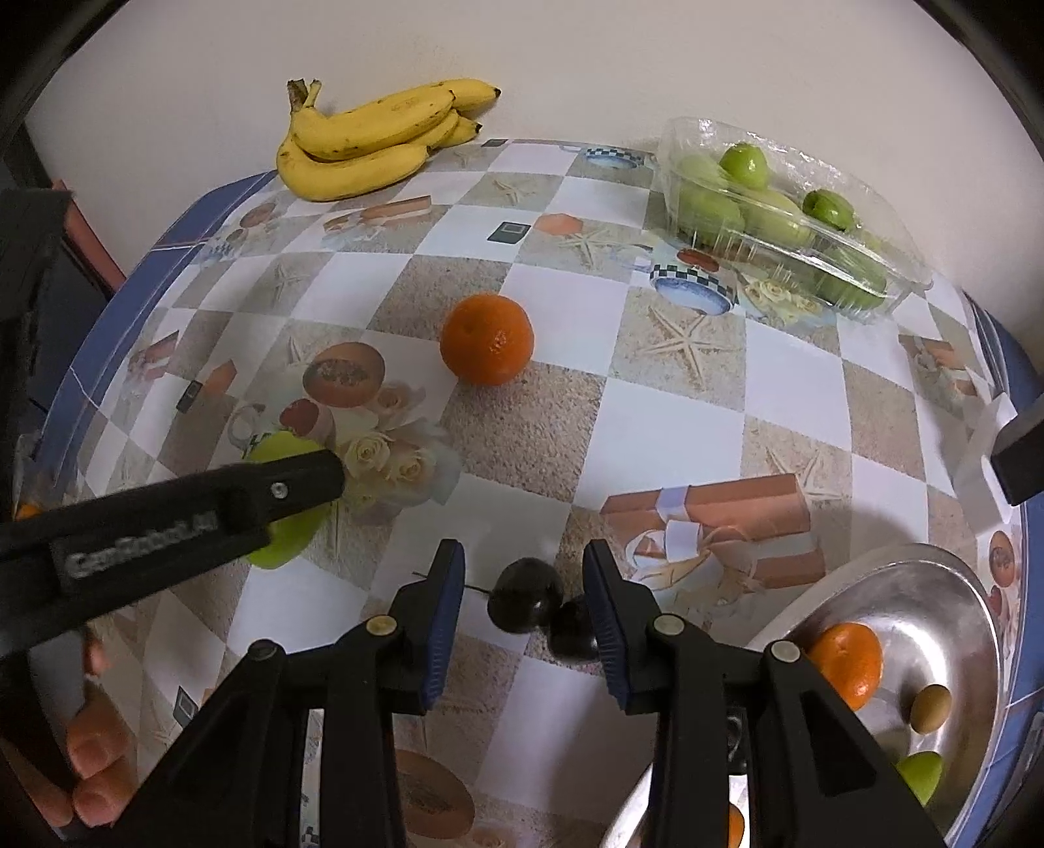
Is the orange at pixel 487,334's pixel column index in the image lower than the green fruit at pixel 291,534's?
1: yes
2: no
2
To tow the green fruit at pixel 291,534 further from the centre of the photo, which side of it should the rope be tied to, right or left?
1: right
2: left
2
